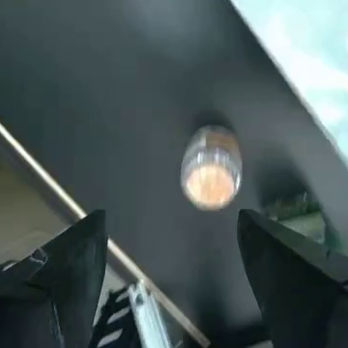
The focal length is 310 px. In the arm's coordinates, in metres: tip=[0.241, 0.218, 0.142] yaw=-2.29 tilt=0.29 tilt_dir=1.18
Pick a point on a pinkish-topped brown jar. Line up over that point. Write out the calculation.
Pinkish-topped brown jar: at (211, 178)
Where the gripper would land: (217, 112)
Error right in the picture ≈ 0.003 m
Error up in the picture ≈ -0.024 m
Picture right, in the arm's axes = (cos(yaw), sin(yaw)) = (cos(-2.29), sin(-2.29)) = (-0.659, -0.752)
Picture up, in the arm's axes = (-sin(yaw), cos(yaw)) = (0.752, -0.659)
Move = error right × picture right + error up × picture up = 0.003 × (-0.659, -0.752) + (-0.024) × (0.752, -0.659) = (-0.020, 0.014) m
Target = tip + move = (0.241, 0.218) + (-0.020, 0.014) = (0.221, 0.232) m
Length of the move = √((-0.020)² + 0.014²) = 0.024 m
Lined up to begin with (within 0.02 m)? 0.024 ≥ 0.02, so no
